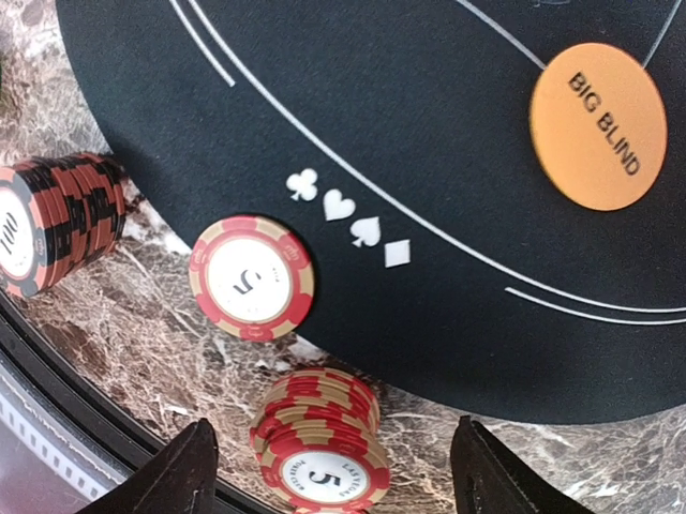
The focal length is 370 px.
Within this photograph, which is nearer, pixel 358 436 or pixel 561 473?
pixel 358 436

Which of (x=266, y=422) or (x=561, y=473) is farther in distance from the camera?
(x=561, y=473)

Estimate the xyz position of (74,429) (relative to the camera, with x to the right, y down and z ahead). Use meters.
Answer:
(-0.146, 0.097, 0.156)

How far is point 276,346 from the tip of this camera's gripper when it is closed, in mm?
39

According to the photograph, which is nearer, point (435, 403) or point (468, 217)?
point (468, 217)

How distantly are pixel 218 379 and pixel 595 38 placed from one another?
0.559 ft

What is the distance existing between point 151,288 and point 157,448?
0.290 feet

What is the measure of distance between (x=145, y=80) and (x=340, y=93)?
0.203ft

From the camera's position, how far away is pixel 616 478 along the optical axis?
0.408 ft

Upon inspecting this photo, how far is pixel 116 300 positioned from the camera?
4.85 inches

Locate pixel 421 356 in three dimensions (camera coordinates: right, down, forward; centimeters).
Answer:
(2.8, 3.1, 11.1)

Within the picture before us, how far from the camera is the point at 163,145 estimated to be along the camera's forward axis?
101 millimetres

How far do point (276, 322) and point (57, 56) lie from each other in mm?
130

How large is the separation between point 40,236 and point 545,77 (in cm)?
14.1

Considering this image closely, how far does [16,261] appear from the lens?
0.262 ft

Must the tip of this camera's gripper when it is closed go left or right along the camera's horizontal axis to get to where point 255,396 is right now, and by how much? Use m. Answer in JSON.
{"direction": "left", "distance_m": 0.029}

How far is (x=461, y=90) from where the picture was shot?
0.284ft

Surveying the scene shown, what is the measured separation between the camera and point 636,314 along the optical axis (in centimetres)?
9.7

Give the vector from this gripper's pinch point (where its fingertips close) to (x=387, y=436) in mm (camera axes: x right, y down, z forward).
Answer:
(20, 15, 32)

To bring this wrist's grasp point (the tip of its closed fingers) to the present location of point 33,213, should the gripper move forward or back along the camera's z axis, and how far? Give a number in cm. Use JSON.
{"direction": "back", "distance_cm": 1.9}

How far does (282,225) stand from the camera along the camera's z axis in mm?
104

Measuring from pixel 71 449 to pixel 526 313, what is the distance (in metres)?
0.24

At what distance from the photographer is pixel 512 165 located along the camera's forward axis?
0.09 meters

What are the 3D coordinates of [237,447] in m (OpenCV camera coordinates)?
(-0.041, 0.080, 0.138)

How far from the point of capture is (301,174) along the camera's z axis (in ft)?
0.32
